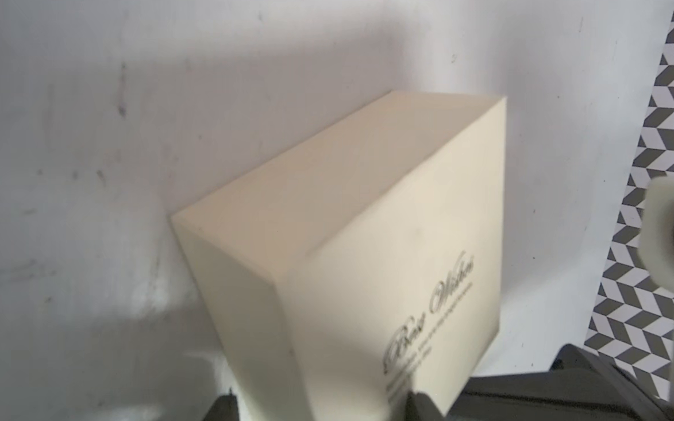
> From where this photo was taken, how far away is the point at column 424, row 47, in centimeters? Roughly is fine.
13 cm
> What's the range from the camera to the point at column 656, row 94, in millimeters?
545 mm
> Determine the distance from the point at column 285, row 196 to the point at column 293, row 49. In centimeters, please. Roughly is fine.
3 cm
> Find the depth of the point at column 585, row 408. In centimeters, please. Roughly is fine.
14 cm
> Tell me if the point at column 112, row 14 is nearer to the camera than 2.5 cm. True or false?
false
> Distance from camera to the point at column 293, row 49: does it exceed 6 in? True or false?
false
